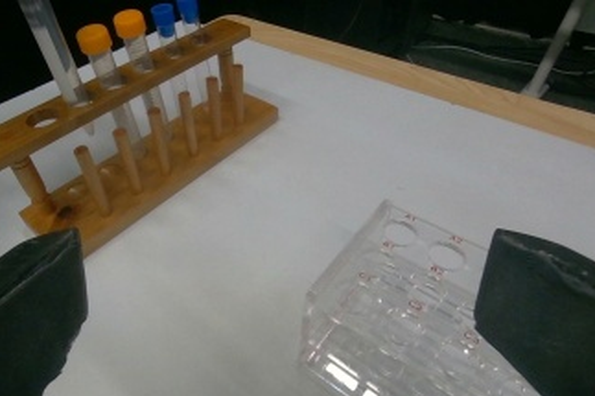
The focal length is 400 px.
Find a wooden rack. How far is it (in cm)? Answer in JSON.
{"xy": [120, 186], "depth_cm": 32.3}
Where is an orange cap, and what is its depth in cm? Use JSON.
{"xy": [129, 19], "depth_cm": 27.8}
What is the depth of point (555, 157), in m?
0.340
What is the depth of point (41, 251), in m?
0.073
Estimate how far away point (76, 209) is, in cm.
30.8
